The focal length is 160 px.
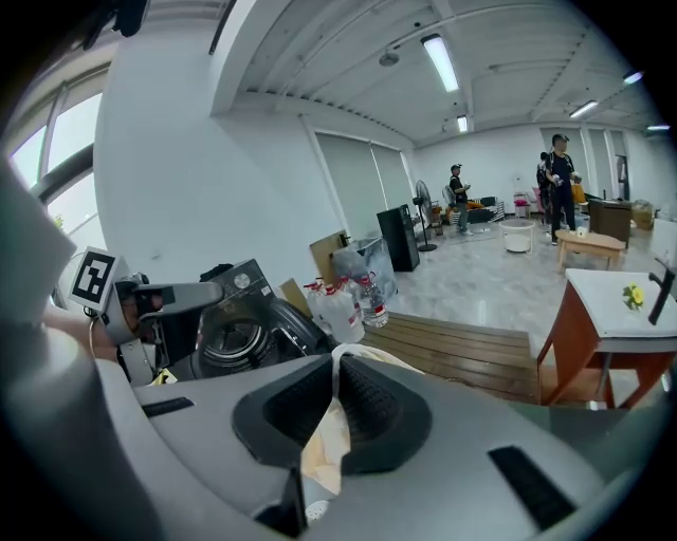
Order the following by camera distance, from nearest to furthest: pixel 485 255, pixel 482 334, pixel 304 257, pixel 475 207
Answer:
pixel 482 334, pixel 304 257, pixel 485 255, pixel 475 207

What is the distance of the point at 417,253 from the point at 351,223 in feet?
3.984

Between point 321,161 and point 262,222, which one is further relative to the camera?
point 321,161

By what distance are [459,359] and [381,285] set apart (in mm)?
1097

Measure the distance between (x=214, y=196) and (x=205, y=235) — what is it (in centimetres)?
34.6

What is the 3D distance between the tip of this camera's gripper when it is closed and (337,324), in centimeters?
115.7

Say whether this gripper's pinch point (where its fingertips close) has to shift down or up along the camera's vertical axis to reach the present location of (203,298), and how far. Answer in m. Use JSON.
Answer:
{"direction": "up", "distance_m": 0.025}

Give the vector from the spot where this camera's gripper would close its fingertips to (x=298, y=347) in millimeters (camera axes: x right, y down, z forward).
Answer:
(-106, 150, 311)

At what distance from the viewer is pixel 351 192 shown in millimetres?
2440

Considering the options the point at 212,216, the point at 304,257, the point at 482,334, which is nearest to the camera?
the point at 482,334

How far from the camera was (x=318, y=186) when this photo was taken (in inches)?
71.34

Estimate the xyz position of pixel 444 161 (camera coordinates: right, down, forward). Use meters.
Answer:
(3.114, -3.354, 3.606)

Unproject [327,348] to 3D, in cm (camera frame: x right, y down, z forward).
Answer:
(-3.0, 19.2, 39.4)

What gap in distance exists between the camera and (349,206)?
2.416 metres

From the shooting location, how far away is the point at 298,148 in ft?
5.175

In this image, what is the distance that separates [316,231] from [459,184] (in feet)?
11.397

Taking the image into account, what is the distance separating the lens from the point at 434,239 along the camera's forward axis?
3.492 m

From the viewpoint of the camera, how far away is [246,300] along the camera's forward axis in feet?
2.109

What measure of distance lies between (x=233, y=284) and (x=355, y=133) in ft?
10.548

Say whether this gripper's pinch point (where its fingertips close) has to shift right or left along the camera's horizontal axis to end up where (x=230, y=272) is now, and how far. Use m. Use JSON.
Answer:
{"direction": "left", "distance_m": 0.450}

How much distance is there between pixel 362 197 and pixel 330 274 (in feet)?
5.306

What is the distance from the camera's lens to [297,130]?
1539 mm

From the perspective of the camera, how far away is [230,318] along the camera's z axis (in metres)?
0.590

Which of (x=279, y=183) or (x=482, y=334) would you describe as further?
(x=279, y=183)

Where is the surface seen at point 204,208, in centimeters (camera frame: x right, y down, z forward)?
(-110.3, -54.3, 102.8)

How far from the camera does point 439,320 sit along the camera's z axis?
123.3 cm

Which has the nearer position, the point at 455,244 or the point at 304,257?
the point at 304,257
